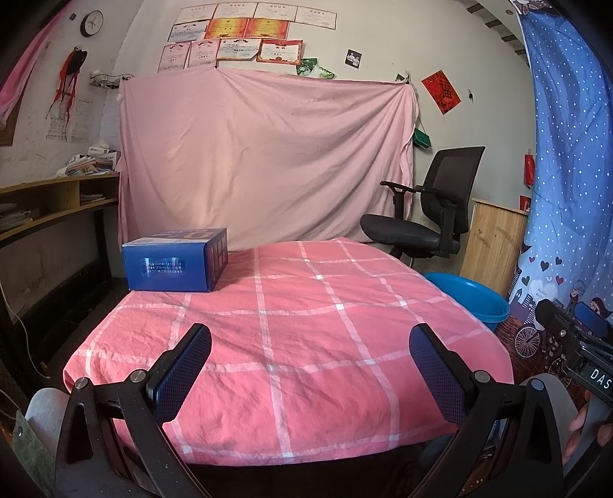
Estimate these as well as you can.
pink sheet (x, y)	(264, 153)
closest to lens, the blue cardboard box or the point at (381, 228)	blue cardboard box
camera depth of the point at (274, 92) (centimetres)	112.3
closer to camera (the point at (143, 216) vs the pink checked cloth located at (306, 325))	pink checked cloth located at (306, 325)
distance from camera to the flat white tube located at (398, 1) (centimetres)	Flat white tube not found
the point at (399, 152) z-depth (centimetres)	134.5
